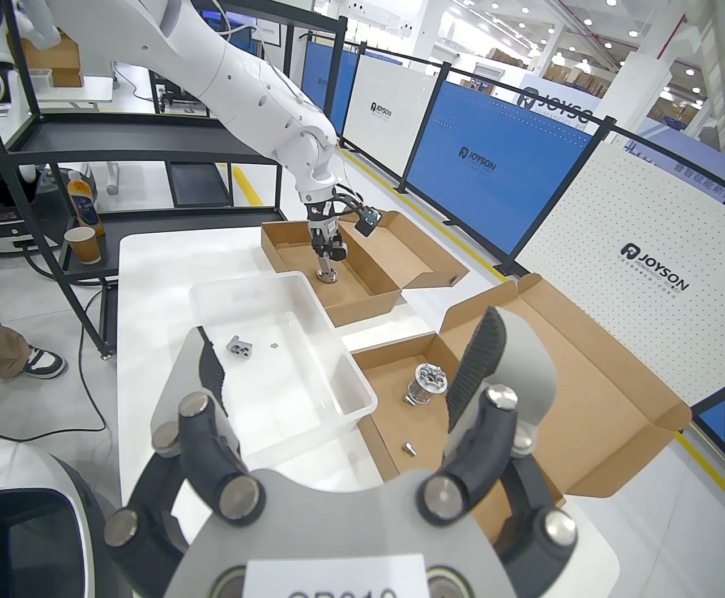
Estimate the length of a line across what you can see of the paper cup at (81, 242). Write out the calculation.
True size ~ 11.2 cm
Edge pixels: (78, 227), (86, 264)
Size in pixels = sqrt((86 - 78)**2 + (264 - 227)**2) = 38 px
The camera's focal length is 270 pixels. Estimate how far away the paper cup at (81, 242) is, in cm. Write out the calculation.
Distance = focal length * true size / size in pixels = 270 * 11.2 / 38 = 79.6 cm
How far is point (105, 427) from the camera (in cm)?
77.5
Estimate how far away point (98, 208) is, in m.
1.53
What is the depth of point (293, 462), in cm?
37.0
